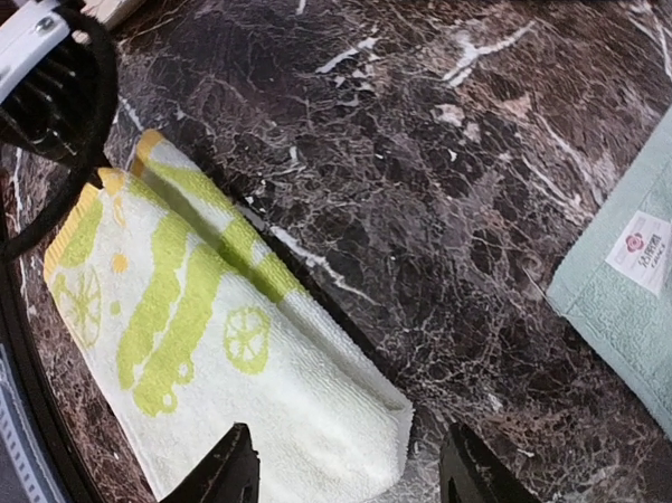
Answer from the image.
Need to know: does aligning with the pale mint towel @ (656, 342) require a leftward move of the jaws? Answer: No.
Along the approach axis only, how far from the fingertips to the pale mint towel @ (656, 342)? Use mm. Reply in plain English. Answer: The forward distance from the fingertips along the approach axis to the pale mint towel @ (656, 342) is 37 millimeters.
